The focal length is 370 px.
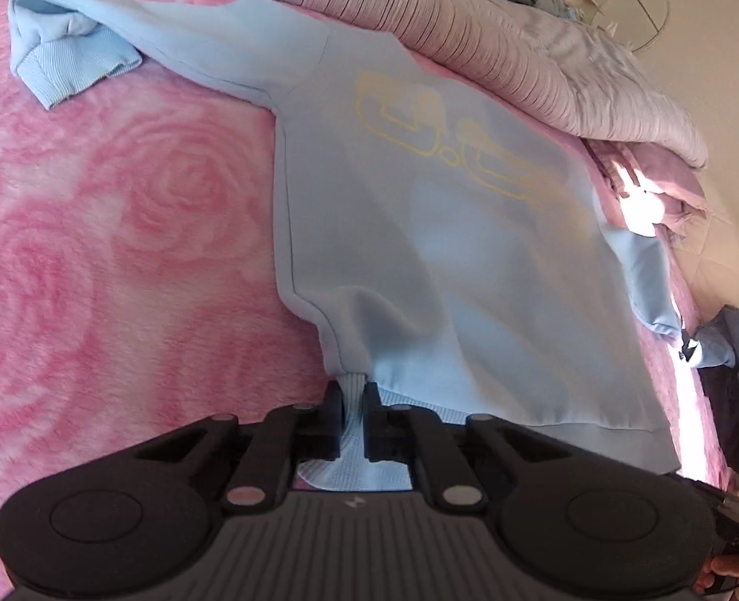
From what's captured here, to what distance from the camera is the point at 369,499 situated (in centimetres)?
6.3

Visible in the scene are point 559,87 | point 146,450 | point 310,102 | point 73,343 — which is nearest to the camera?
point 146,450

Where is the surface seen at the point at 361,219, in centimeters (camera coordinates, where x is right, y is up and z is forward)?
(-0.5, 4.9, 21.9)

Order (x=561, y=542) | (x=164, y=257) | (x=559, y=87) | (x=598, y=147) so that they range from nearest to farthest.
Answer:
(x=561, y=542)
(x=164, y=257)
(x=559, y=87)
(x=598, y=147)

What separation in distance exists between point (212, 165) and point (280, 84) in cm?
11.2

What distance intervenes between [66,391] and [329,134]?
22.1 cm

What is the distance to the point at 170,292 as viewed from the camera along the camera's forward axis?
14.1 cm

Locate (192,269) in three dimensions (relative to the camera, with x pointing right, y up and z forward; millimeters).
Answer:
(-79, 14, 151)

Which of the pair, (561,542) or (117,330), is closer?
(561,542)

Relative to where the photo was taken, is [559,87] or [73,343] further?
[559,87]

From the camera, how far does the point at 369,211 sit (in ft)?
0.739

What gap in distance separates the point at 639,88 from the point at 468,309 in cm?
83.8

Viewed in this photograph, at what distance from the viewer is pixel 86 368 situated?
0.108 metres

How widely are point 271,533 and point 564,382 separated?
24.2 centimetres

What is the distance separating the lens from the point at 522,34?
57.6cm

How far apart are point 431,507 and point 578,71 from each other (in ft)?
2.854

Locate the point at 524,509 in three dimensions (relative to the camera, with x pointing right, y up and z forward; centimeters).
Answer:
(2.9, -3.9, 5.6)

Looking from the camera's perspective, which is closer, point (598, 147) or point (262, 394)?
point (262, 394)

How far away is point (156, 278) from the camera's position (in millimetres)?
140

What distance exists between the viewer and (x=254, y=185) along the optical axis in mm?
192

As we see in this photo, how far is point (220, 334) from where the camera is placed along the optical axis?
0.145 metres

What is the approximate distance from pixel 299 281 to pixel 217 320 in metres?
0.047

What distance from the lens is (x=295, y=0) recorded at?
0.346 metres
